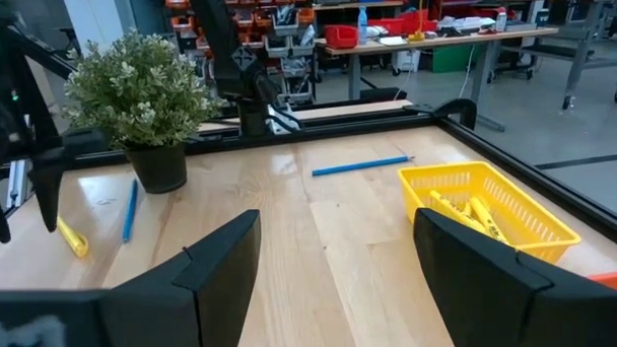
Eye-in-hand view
With x growing to the right, is centre_x minus the plant pot located at <157, 162>'s x greater than zero?
a: yes b: no
a: yes
Switching this landscape shot to portrait by rotating it 90 degrees to the left, is the blue pencil located at <383, 162> below or above the yellow pen located at <74, 238>?
a: below b: above
b: above
In image terms, which way, right or left, should the gripper shift to go from the blue pencil located at <383, 162> over to the yellow pen located at <74, 238>?
a: left b: right
a: left
If the image were cropped to keep only x >= width / 2, would the plant pot located at <157, 162> be cut out?
a: yes b: no
a: yes
